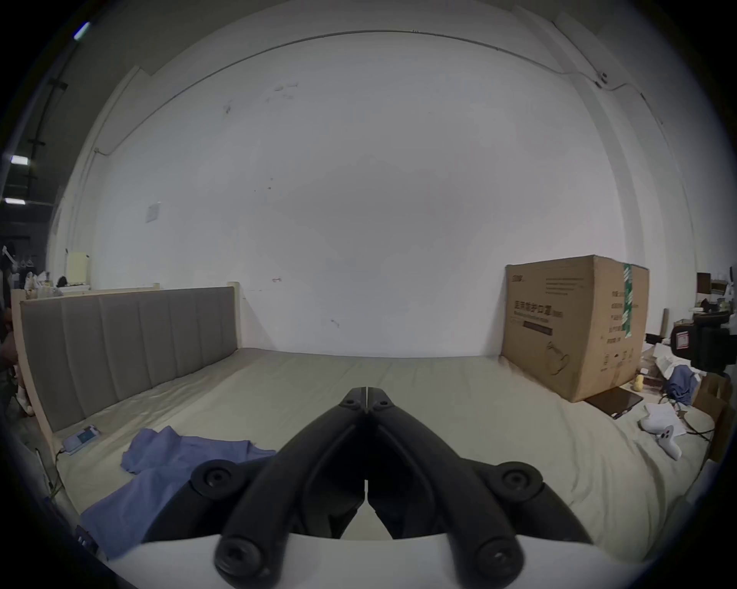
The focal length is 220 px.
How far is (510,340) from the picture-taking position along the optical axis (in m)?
0.973

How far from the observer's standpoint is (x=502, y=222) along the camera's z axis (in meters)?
1.024

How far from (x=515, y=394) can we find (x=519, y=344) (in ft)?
1.215

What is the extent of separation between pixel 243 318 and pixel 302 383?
662 millimetres

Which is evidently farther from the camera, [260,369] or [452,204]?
[452,204]

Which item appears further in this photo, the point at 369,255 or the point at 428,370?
the point at 369,255

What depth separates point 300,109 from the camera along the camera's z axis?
1.048m

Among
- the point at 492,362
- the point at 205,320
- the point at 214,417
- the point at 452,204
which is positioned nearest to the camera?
the point at 214,417

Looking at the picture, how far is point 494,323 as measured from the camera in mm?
1068

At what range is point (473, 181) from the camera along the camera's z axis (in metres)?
1.019

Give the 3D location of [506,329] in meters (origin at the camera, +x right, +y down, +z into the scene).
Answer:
(0.750, 0.186, 1.028)

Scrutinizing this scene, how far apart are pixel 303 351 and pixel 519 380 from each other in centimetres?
106.1

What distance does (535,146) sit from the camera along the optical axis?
94.8 cm

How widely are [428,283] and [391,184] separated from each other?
56.1cm

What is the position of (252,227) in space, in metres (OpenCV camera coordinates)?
(-0.678, -0.395, 1.112)

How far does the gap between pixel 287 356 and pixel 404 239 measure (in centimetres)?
83.8

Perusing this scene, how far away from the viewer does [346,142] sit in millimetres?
1051

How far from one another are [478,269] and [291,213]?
1049 mm

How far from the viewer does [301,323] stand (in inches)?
44.32

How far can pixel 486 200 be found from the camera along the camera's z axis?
40.25 inches

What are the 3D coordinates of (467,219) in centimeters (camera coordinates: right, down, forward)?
(52.2, -40.2, 104.0)

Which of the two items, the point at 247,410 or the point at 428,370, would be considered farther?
the point at 428,370

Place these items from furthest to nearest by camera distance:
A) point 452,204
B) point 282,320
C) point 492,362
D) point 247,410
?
point 282,320, point 452,204, point 492,362, point 247,410
